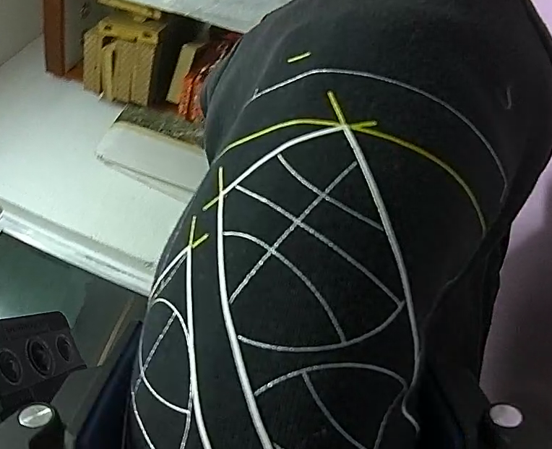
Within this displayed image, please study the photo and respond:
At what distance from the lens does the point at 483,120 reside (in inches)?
3.90

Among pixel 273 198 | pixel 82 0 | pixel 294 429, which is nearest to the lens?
pixel 294 429

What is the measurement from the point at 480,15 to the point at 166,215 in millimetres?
1700

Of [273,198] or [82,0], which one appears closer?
[273,198]

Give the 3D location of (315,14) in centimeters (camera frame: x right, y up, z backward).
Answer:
(1.1, 5.8, -11.5)

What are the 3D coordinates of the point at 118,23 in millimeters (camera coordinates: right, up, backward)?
(-649, 828, -1629)

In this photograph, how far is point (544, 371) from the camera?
0.17m

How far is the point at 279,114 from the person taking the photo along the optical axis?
3.88 inches

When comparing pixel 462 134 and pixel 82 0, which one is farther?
pixel 82 0

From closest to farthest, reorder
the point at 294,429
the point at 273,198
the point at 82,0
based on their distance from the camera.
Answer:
the point at 294,429 → the point at 273,198 → the point at 82,0

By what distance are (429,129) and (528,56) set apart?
0.06 metres

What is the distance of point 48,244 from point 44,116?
63.0 centimetres

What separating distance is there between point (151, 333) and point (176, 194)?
1733 mm

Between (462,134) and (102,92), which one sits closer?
(462,134)

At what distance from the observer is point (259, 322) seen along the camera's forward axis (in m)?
0.08

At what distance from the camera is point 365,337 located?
0.08 metres

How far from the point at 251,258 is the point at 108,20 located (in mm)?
1909

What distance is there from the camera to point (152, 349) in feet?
0.27

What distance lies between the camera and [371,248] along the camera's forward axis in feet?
0.27

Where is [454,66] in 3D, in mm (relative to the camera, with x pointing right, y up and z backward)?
(44, 38, -98)

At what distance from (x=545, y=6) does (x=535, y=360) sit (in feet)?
0.85

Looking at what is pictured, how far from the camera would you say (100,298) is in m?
1.61

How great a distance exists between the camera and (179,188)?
1.76 m
